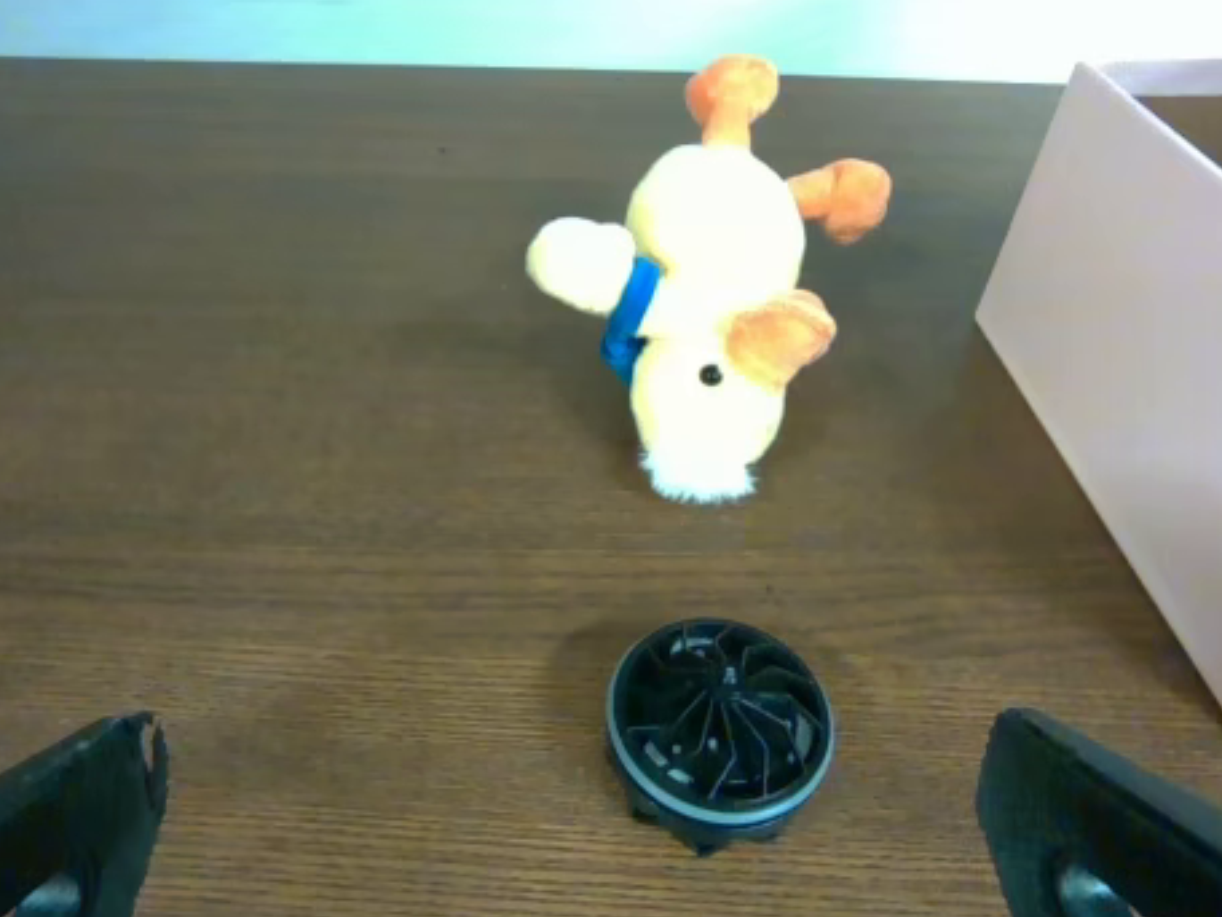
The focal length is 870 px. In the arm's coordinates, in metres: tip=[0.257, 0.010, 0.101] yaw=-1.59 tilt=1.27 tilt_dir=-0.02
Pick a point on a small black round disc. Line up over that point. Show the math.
Small black round disc: pixel (716, 733)
Going straight down, the gripper lands: below the image
Gap right in the image ≈ 0.033 m
Gap up in the image ≈ 0.053 m
Image right, in the arm's axes = (cos(yaw), sin(yaw)) = (cos(-1.59), sin(-1.59)) = (-0.019, -1.000)
Image up, in the arm's axes = (-sin(yaw), cos(yaw)) = (1.000, -0.019)
Move = gap right × image right + gap up × image up = 0.033 × (-0.019, -1.000) + 0.053 × (1.000, -0.019) = (0.052, -0.034) m
Target = tip + move = (0.257, 0.010) + (0.052, -0.034) = (0.309, -0.024) m
Distance to move = √(0.052² + (-0.034)²) = 0.062 m
Already lined up (within 0.02 m)? 0.062 ≥ 0.02, so no
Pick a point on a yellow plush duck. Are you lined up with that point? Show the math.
Yellow plush duck: pixel (708, 288)
Going straight down, the gripper lands: below the image
Gap right in the image ≈ 0.041 m
Gap up in the image ≈ 0.185 m
Image right, in the arm's axes = (cos(yaw), sin(yaw)) = (cos(-1.59), sin(-1.59)) = (-0.019, -1.000)
Image up, in the arm's axes = (-sin(yaw), cos(yaw)) = (1.000, -0.019)
Move = gap right × image right + gap up × image up = 0.041 × (-0.019, -1.000) + 0.185 × (1.000, -0.019) = (0.184, -0.045) m
Target = tip + move = (0.257, 0.010) + (0.184, -0.045) = (0.441, -0.035) m
Distance to move = √(0.184² + (-0.045)²) = 0.189 m
Lined up (within 0.02 m)? 0.189 ≥ 0.02, so no
